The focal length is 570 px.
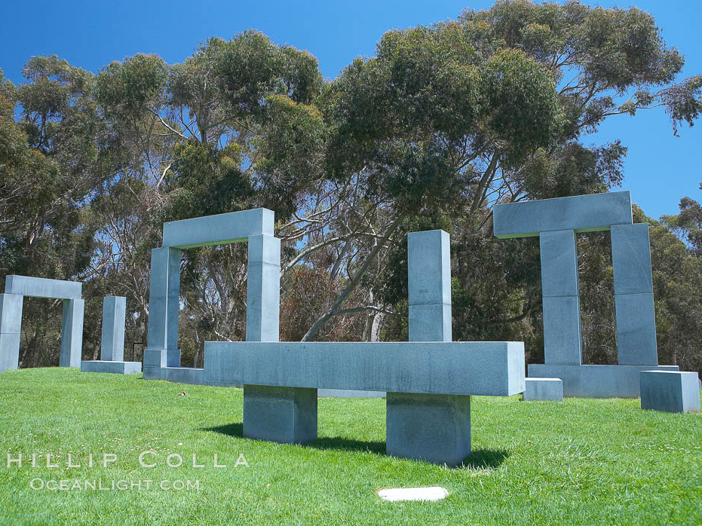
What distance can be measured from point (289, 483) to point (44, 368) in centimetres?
1719

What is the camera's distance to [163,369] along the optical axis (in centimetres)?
1556

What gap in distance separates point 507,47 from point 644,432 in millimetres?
15838

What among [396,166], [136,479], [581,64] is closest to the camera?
[136,479]

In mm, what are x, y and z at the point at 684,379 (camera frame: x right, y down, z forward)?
(5635, 1970, 9650)

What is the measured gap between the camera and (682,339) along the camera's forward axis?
26.5m

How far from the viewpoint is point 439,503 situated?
520 centimetres

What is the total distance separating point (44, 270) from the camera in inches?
1059

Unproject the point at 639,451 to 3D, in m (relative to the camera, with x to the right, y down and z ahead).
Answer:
(3.41, 2.24, 6.76)

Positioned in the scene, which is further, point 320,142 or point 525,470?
point 320,142

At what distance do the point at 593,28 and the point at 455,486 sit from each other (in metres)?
21.6

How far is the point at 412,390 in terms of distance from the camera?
6.60 m

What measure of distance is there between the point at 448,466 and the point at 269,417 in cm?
267

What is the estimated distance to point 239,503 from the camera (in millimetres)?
5051

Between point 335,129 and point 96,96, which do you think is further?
point 96,96

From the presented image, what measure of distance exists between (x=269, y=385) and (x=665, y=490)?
476 centimetres

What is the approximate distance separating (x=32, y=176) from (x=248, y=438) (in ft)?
66.7

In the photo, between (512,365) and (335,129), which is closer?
(512,365)

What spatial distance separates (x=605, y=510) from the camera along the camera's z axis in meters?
4.92

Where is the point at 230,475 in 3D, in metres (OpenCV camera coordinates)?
(-1.26, 2.22, 5.90)

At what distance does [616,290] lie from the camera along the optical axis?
42.4ft

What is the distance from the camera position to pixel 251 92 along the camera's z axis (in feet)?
72.2

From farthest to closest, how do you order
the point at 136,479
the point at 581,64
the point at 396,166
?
the point at 581,64, the point at 396,166, the point at 136,479
